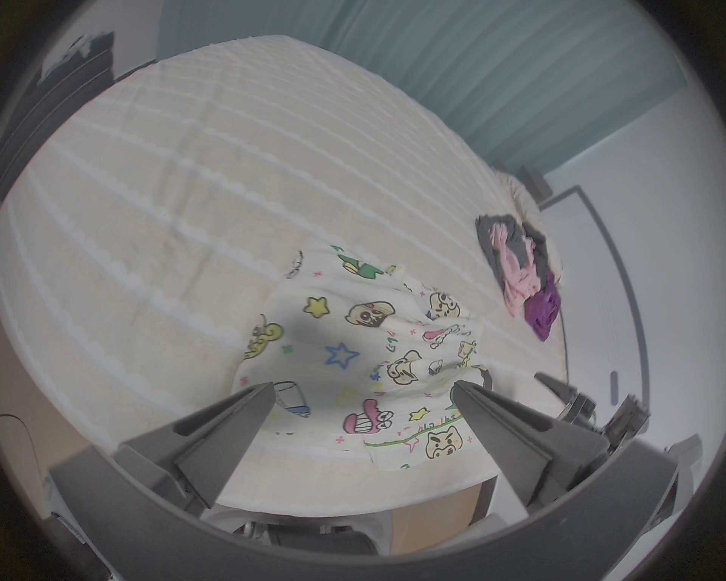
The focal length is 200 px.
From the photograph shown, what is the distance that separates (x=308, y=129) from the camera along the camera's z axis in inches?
11.38

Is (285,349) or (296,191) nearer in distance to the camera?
(285,349)

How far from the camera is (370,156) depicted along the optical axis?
0.345 m

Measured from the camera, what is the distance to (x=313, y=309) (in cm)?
16.8

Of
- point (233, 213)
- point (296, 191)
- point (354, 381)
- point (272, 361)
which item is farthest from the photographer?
point (296, 191)

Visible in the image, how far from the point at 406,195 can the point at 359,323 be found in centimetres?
29.0

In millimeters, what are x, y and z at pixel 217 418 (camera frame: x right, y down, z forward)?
(-50, 44, 50)

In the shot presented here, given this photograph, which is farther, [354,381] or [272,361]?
[354,381]

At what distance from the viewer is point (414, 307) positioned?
224 millimetres

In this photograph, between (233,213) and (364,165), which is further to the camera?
(364,165)

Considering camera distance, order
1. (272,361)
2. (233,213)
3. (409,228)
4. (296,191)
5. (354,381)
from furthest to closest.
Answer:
(409,228) → (296,191) → (233,213) → (354,381) → (272,361)

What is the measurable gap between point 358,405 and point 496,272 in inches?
19.10

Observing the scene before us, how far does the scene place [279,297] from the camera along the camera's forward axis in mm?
169

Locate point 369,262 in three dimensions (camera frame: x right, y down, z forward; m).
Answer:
(0.009, -0.038, 0.258)

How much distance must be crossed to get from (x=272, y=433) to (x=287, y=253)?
0.182m

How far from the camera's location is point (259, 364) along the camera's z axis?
0.447 ft

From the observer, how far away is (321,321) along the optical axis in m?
0.166

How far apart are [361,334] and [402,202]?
269 millimetres

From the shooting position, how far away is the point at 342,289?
0.612 feet

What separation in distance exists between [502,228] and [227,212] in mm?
639

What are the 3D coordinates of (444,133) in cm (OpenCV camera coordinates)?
(37.5, -72.0, 70.5)

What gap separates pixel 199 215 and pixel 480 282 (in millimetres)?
503

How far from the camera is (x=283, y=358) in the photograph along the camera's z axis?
14.1cm
